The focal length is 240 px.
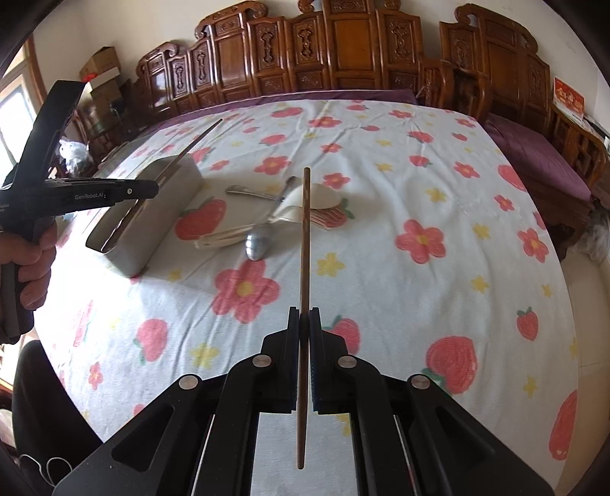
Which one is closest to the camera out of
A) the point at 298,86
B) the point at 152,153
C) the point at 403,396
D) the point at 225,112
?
the point at 403,396

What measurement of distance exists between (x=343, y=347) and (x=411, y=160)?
0.318m

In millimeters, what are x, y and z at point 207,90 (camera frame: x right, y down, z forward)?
(-623, -1079, 1147)

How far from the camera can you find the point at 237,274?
0.748ft

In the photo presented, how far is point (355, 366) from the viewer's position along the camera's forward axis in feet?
0.249

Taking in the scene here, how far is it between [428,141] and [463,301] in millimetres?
308

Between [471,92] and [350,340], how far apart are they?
0.892 m

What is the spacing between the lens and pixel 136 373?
173mm

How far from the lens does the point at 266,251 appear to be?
9.41 inches

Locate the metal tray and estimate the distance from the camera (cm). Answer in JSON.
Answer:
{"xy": [167, 190], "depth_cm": 27.5}

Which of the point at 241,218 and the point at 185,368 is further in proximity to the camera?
the point at 241,218

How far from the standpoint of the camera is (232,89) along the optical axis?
3.649ft

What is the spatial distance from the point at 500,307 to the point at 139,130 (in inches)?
89.08

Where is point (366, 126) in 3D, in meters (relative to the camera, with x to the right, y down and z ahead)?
(0.122, -0.251, 0.391)

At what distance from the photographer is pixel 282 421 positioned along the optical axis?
0.467 ft

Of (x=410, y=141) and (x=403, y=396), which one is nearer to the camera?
(x=403, y=396)

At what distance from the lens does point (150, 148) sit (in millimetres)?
584

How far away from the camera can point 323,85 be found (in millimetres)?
984
